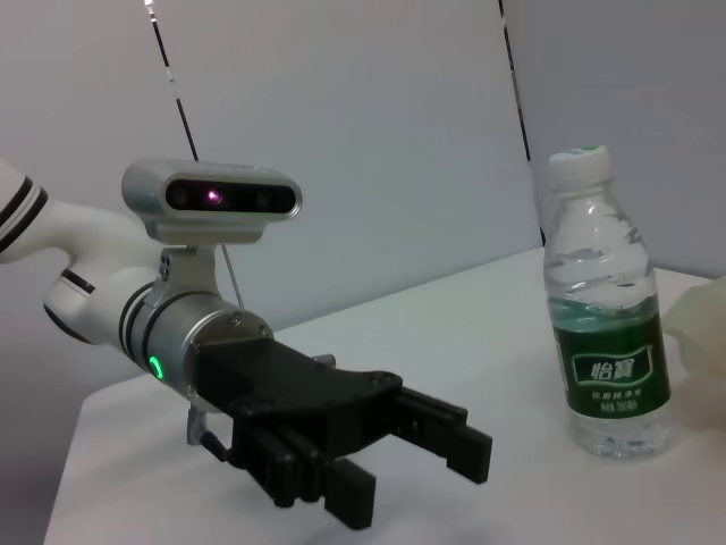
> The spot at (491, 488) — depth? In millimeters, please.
Estimated at 409 millimeters.
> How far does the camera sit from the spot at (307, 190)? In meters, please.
Around 0.836 meters.
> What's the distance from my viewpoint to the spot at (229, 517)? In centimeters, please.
Estimated at 44.8 centimeters.
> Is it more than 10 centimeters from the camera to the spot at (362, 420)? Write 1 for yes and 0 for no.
1
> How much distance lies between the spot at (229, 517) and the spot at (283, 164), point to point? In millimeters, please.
About 473 millimeters, straight-line.
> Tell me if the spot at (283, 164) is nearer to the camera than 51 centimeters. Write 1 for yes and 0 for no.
0
